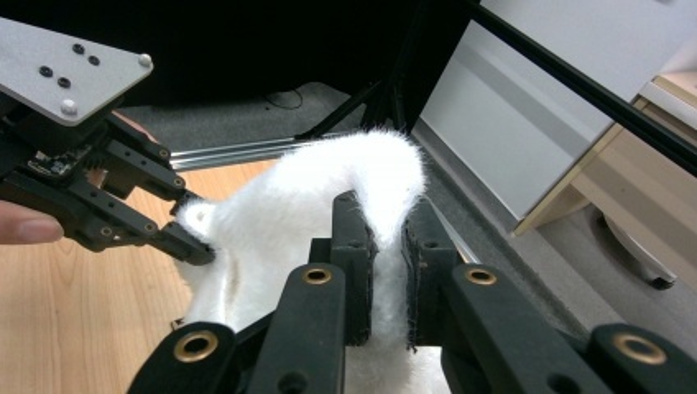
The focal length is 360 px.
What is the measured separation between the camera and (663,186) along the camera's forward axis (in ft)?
3.442

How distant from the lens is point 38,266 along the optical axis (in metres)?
0.362

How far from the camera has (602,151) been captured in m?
1.158

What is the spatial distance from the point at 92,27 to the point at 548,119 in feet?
5.129

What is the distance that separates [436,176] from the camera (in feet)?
5.420

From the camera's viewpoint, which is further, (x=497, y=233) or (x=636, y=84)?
(x=497, y=233)

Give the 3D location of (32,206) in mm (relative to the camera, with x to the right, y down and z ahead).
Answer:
(-154, 5, 172)

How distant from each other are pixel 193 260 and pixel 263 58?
1481 mm

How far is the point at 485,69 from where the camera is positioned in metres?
1.412

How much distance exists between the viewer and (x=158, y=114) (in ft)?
4.763

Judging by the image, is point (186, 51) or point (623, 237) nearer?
point (186, 51)

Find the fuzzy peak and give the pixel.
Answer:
[362,183]

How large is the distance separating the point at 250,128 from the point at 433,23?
84.2 centimetres

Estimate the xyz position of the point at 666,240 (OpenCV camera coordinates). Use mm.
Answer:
(965, 133, 1074)

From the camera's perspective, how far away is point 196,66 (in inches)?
56.10

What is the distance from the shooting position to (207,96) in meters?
1.555

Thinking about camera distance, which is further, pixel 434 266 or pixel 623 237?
pixel 623 237

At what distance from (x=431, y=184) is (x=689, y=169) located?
3.057 feet
